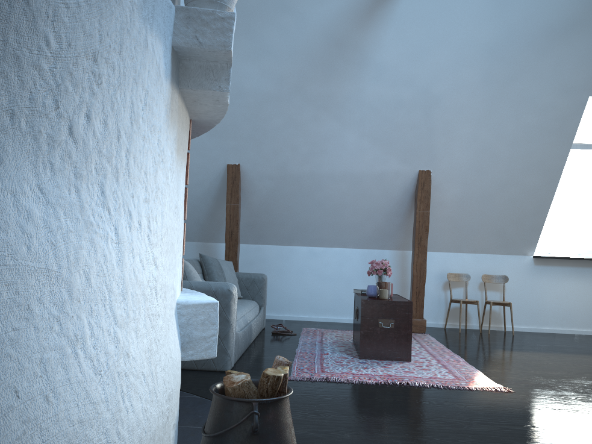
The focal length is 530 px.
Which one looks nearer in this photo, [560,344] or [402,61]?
[402,61]

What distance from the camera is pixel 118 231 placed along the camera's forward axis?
1.29 m

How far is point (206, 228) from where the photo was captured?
6.84 m

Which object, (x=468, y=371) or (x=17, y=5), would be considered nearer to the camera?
(x=17, y=5)

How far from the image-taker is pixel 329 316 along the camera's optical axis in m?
6.86

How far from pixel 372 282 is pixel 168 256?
5.41m

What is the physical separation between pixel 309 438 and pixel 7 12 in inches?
81.5

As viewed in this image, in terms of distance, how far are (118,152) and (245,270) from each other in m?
5.67

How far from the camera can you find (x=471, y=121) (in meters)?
5.74

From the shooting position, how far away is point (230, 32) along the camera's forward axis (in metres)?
1.69

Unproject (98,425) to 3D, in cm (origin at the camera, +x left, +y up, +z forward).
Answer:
(37, -38, 99)

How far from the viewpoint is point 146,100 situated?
1.48 metres

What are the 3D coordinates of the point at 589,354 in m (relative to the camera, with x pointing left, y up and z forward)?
(-2.82, -1.27, 5.16)

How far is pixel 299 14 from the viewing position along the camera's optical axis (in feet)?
17.0

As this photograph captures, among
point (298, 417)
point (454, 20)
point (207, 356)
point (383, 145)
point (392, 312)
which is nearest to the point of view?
point (207, 356)

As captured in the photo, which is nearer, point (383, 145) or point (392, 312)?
point (392, 312)

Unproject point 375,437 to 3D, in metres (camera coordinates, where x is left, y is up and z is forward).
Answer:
(-0.37, -1.00, 2.50)

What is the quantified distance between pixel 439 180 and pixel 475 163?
44 centimetres

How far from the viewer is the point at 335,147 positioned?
603 centimetres

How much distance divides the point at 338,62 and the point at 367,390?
339 centimetres

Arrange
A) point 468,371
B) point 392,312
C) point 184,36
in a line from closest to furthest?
1. point 184,36
2. point 468,371
3. point 392,312

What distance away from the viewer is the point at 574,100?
5528 millimetres

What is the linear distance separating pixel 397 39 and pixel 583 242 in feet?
63.4
